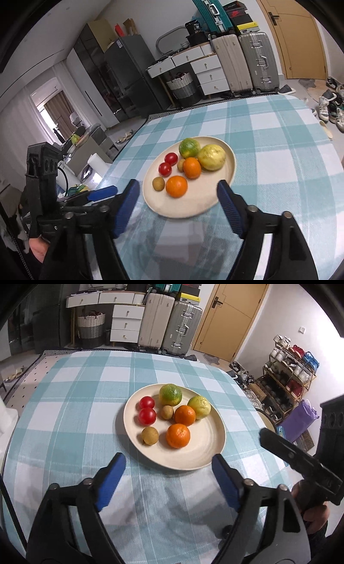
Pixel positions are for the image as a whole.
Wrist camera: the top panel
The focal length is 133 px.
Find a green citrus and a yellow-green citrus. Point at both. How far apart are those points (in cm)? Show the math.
Green citrus: at (189, 148), depth ~ 27.9 cm
Yellow-green citrus: at (212, 157), depth ~ 23.0 cm
Gap across the image ~ 4.0 cm
Depth gap = 27.9 - 23.0 = 4.9 cm
Distance = sqrt(gap across the image**2 + depth gap**2) = sqrt(4.0**2 + 4.9**2) = 6.3 cm
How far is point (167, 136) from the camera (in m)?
0.44
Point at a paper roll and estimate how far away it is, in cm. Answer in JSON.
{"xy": [96, 161], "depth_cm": 60.3}
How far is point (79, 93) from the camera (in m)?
2.50
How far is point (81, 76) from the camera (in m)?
2.20
